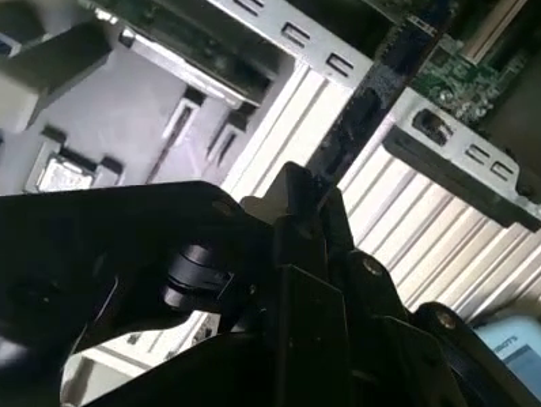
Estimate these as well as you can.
Prompt: Verify: the spot at [12, 289] has smaller depth from the camera than the spot at [498, 93].
(a) Yes (b) No
Response: a

Prompt: Distance from camera: which is greater, the spot at [336, 207] or the spot at [123, 263]?
(a) the spot at [336, 207] (b) the spot at [123, 263]
Response: a

Prompt: Depth of the spot at [276, 293] from the viewer?
(a) 0.13 meters (b) 0.09 meters (c) 0.06 meters
Response: b

Prompt: What's the distance from my viewpoint to the spot at [390, 331]?
(a) 0.09 meters (b) 0.14 meters (c) 0.06 meters
Response: a

Prompt: how far away is the spot at [422, 385] from the camera in this shot
(a) 0.08 meters (b) 0.16 meters
Response: a

Prompt: What is the Euclidean distance between the spot at [336, 207] and the spot at [12, 289]?
(a) 0.09 meters (b) 0.05 meters
Response: a

